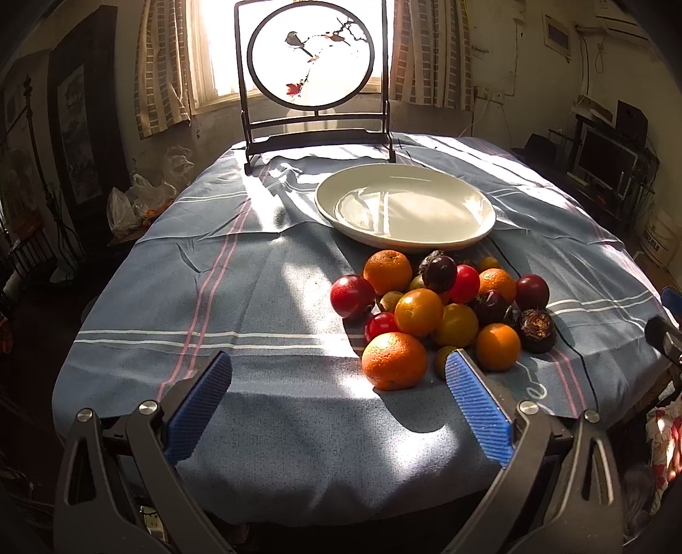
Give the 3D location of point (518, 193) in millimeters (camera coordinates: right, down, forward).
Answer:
(368, -176, 422)

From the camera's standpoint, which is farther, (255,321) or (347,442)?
(255,321)

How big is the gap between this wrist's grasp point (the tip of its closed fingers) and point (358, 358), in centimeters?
7.3

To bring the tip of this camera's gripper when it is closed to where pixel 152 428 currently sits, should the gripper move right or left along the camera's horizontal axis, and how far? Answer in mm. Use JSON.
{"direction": "left", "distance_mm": 55}

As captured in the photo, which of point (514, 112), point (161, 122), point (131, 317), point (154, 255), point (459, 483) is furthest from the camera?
point (514, 112)

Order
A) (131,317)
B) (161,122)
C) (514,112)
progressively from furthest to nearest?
(514,112), (161,122), (131,317)

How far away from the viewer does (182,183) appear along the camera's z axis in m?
1.053

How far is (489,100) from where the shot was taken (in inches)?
40.29

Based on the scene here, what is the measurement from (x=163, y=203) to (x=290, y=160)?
33.82 inches

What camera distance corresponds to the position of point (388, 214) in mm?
354

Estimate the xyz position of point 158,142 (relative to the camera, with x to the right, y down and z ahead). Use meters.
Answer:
(-0.969, -0.739, 1.017)

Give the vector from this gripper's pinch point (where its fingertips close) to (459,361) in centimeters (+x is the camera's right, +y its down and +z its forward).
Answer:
(5.2, 0.0, -3.0)

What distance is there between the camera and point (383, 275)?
0.760 ft

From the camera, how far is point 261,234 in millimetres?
338

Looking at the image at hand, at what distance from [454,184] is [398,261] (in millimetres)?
258

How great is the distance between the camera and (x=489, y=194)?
0.440m

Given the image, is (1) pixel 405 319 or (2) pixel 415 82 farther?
(2) pixel 415 82

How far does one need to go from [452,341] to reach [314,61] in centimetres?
63.1

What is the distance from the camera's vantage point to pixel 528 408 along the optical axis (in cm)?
6.1

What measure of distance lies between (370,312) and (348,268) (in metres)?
0.062

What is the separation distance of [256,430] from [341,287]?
0.417ft

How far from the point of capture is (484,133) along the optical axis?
114.1 cm

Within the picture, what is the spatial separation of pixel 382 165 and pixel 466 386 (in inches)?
16.70

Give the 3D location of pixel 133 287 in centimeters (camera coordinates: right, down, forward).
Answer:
(-26.1, 1.1, 25.9)

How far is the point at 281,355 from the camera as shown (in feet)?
0.656

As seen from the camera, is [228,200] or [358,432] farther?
[228,200]

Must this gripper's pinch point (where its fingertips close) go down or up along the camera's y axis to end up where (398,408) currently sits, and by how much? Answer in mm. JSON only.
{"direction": "down", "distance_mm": 48}
